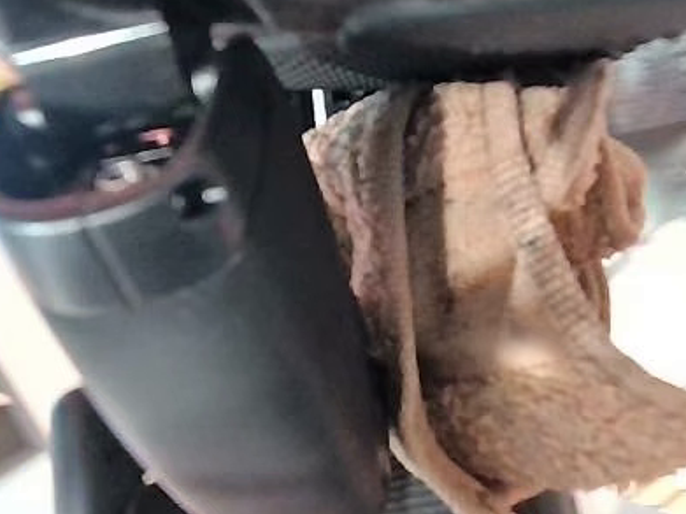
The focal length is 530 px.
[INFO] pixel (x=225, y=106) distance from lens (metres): 0.06
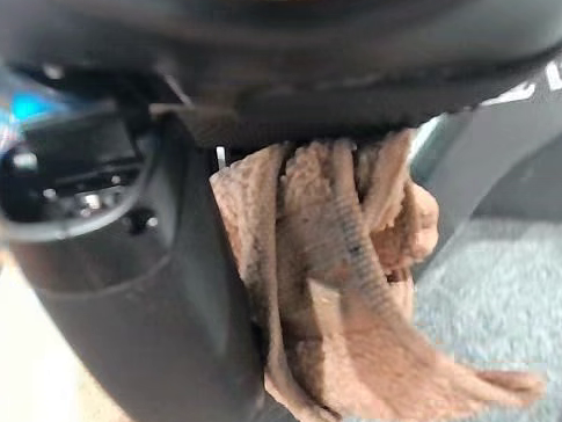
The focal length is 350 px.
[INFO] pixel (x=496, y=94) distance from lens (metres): 0.07
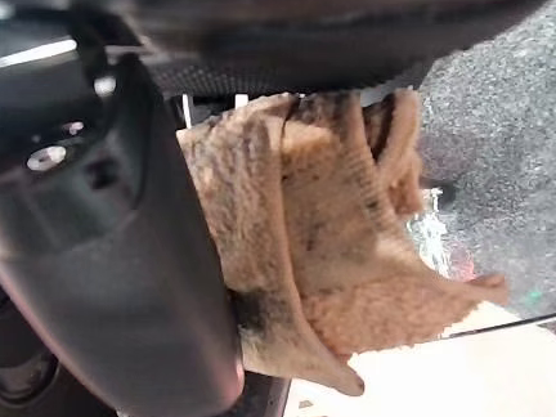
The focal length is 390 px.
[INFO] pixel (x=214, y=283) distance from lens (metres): 0.08
